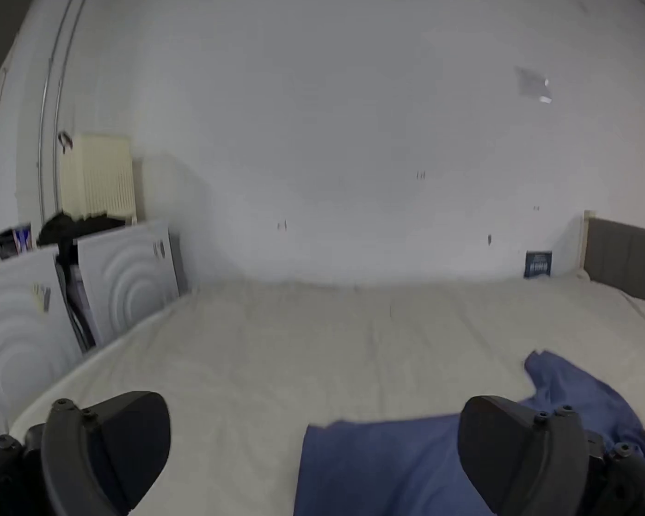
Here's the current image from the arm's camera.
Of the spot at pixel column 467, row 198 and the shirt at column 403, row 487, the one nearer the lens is the shirt at column 403, row 487.
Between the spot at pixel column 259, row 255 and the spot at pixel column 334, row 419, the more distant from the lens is the spot at pixel column 259, row 255.
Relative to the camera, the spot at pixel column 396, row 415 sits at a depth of 40 centimetres.
